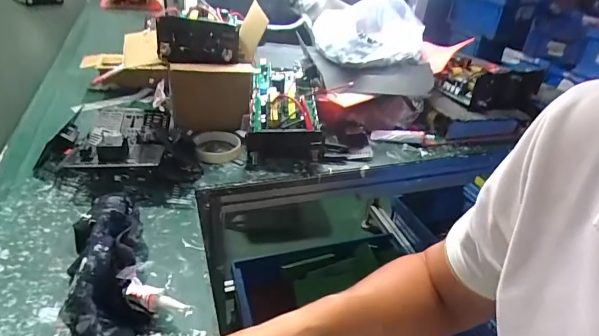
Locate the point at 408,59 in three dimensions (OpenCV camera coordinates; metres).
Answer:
(0.236, -0.236, 0.837)

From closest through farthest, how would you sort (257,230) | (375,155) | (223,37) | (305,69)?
(223,37)
(375,155)
(305,69)
(257,230)

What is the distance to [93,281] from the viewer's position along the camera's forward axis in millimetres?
373

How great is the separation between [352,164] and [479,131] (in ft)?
1.005

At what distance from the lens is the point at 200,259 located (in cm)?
47.7

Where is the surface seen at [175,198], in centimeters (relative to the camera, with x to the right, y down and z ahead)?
(-18.6, 4.5, 57.5)

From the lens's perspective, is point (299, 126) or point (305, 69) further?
point (305, 69)

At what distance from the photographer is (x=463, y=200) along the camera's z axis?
4.975 ft

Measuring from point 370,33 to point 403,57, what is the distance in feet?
0.412

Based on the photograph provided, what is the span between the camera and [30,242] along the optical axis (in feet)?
1.543

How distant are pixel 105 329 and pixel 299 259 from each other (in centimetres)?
80.0

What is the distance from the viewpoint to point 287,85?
0.845 meters

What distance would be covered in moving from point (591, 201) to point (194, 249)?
1.353 ft

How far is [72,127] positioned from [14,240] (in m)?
0.232

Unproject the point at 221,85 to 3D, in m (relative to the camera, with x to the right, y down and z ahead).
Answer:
(-0.128, -0.135, 0.632)

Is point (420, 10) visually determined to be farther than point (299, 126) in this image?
Yes

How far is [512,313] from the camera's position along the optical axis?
0.261 metres

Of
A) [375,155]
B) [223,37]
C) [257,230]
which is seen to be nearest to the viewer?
[223,37]

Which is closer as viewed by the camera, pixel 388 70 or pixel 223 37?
pixel 223 37

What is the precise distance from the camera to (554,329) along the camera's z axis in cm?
22.9

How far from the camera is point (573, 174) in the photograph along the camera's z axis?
0.760ft

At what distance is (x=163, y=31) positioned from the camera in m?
0.627

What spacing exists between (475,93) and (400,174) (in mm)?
245
